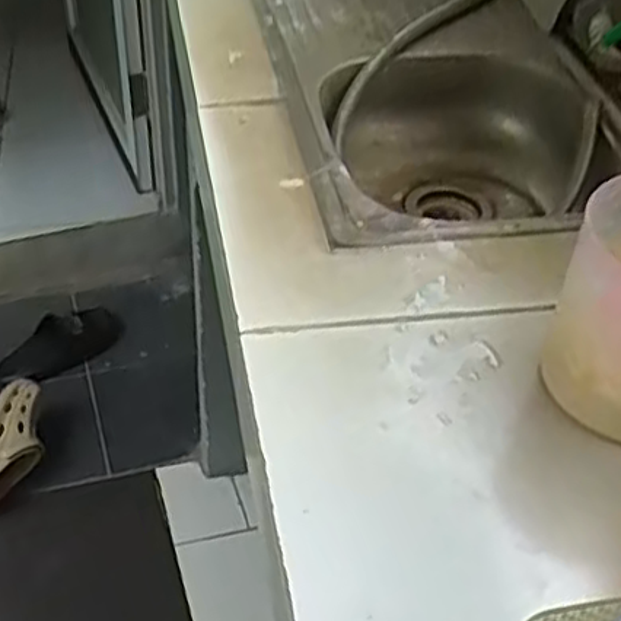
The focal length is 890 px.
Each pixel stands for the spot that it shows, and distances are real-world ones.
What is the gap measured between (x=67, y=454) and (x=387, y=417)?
1197 mm

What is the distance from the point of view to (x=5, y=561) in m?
1.588

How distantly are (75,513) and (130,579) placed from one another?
180mm

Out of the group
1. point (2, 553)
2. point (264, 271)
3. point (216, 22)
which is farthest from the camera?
point (2, 553)

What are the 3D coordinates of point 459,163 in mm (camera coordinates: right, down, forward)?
(195, -191, 1229)

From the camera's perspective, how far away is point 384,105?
1.210 metres

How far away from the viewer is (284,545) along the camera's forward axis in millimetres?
621

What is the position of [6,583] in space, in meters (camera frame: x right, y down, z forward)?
(-0.566, 0.509, 1.573)

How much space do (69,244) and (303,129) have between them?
121.7 cm

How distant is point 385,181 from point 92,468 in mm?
872

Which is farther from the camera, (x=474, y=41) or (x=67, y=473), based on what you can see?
(x=67, y=473)

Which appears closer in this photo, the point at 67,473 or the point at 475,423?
the point at 475,423

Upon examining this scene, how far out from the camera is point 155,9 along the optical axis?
1.949m

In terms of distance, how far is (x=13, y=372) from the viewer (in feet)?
6.340

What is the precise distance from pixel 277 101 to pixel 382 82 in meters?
0.163

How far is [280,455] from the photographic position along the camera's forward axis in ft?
2.233

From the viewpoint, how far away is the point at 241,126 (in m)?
1.059

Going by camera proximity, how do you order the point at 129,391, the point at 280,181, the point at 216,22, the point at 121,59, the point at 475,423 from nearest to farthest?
the point at 475,423, the point at 280,181, the point at 216,22, the point at 129,391, the point at 121,59

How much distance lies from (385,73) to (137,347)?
3.135 feet

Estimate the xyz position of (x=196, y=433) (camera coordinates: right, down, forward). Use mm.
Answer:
(-229, 247, 1760)

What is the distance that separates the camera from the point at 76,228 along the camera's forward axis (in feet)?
7.076

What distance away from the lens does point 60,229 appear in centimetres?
213.9

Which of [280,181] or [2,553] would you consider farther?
[2,553]
